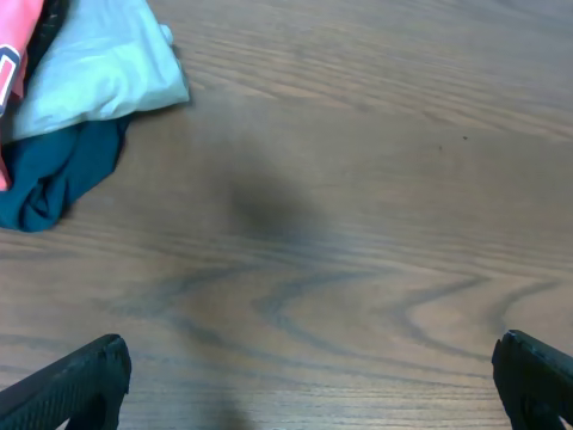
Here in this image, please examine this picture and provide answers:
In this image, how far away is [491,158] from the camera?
418mm

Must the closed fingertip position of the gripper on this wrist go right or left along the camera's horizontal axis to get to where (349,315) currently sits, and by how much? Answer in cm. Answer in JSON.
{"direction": "right", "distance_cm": 4.7}

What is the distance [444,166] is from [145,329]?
0.325 meters

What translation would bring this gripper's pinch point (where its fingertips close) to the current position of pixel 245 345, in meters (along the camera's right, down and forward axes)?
(-0.037, 0.068, 0.209)

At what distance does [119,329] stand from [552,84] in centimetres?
57.2

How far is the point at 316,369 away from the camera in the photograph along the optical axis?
30.3 cm

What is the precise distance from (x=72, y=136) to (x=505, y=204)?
408 mm

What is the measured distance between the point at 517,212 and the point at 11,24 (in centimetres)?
45.8

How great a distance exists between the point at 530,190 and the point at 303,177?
0.835 feet

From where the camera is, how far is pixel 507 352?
87 millimetres

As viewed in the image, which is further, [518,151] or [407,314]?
[518,151]

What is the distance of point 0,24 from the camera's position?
0.851 feet

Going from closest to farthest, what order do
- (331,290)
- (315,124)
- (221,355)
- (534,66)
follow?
(221,355) → (331,290) → (315,124) → (534,66)

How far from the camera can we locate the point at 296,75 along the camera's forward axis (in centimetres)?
42.4

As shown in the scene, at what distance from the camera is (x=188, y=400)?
28.3 cm

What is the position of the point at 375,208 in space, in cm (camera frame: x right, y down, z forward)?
(8.6, -0.6, 37.0)

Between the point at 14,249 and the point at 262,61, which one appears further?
the point at 262,61

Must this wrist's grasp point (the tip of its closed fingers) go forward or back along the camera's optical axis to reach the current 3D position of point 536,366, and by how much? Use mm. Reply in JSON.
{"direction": "back", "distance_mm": 19}

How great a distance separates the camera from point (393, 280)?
0.342 metres

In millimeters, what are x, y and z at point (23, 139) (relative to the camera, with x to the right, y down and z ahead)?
(-191, -55, 293)

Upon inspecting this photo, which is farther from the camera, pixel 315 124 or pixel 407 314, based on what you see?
pixel 315 124

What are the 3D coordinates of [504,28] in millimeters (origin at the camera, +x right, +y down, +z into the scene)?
(304, -262, 518)

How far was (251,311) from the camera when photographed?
0.315m

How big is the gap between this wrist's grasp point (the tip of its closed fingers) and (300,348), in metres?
0.225

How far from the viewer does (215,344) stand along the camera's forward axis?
301 mm

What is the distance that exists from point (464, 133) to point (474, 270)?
0.163 meters

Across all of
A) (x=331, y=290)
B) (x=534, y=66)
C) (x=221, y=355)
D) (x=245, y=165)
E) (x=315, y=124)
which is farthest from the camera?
(x=534, y=66)
